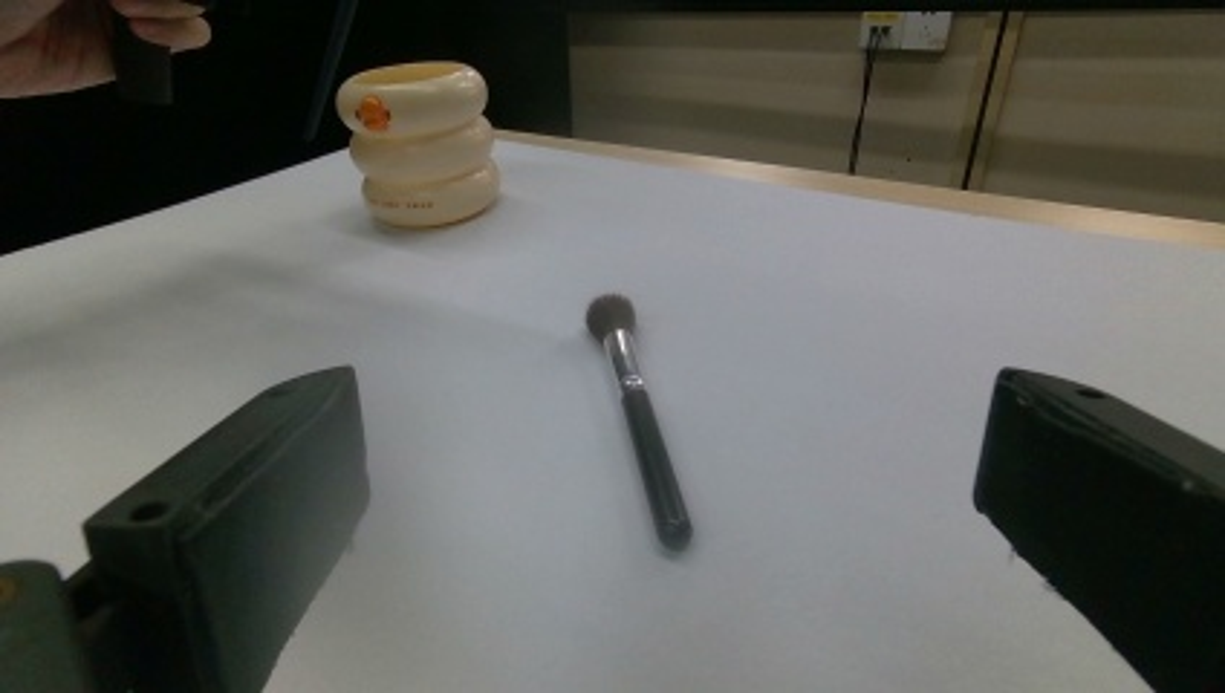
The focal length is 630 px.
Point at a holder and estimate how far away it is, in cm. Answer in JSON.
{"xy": [423, 142], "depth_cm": 42.0}
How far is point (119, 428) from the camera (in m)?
0.283
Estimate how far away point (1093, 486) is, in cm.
6.9
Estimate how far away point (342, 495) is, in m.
0.081
